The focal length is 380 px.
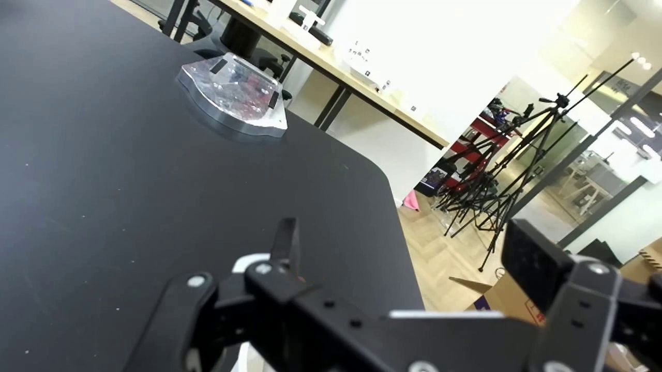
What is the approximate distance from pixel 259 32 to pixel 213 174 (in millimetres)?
1331

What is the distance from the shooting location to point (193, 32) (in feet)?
8.973

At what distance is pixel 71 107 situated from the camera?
0.403 m

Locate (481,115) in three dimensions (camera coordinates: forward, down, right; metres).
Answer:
(3.016, -0.573, 1.179)

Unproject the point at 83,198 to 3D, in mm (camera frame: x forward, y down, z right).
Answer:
(323, 9, -212)

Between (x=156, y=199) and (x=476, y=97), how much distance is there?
2.154 meters

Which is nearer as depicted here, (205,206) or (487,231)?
(205,206)

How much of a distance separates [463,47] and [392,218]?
1.758 meters

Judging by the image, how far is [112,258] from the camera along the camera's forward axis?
296 millimetres

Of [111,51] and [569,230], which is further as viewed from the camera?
[569,230]

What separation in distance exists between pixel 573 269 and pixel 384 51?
2170 millimetres

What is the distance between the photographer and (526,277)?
143 millimetres

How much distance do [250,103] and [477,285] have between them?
6.778ft

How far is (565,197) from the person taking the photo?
391.2 cm

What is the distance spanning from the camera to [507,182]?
3.523 m

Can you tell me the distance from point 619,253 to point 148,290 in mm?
4427

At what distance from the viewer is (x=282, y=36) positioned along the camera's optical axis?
1.616m

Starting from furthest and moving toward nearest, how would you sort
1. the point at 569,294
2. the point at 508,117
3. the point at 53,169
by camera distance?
the point at 508,117 > the point at 53,169 > the point at 569,294

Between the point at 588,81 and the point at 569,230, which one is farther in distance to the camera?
the point at 569,230

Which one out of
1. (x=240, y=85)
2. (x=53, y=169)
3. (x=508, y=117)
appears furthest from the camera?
(x=508, y=117)

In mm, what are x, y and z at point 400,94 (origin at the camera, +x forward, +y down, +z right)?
(2072, -512, 370)

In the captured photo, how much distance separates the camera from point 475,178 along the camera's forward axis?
10.709ft

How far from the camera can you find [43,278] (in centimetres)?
25.5
